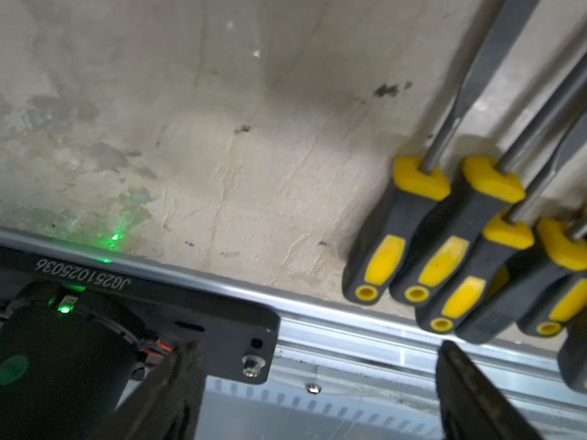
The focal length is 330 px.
forward gap from fingertips along the gripper's pointing direction to the grey shaft at pixel 498,38 = 2.1 centimetres
planar end effector move to the grey shaft at pixel 498,38 = 4.2 centimetres right; 7.9 centimetres up
